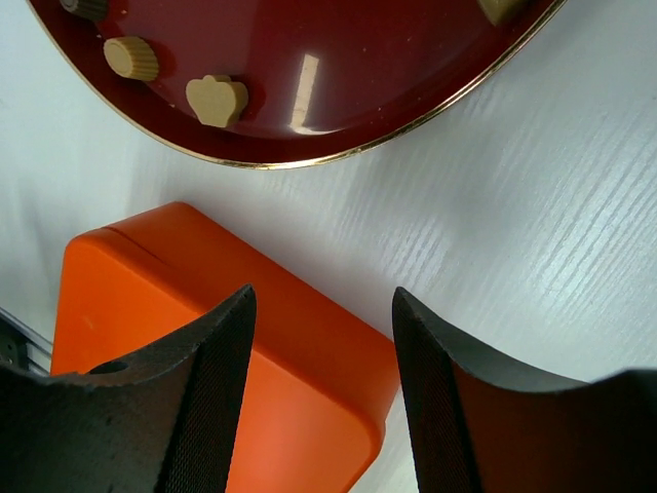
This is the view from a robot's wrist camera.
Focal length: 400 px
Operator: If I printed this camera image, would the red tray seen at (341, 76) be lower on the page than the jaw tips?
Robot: no
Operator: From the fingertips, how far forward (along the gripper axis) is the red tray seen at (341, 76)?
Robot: 9.2 centimetres
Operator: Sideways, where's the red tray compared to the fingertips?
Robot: right: 0.7 centimetres
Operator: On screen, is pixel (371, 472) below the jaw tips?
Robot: yes
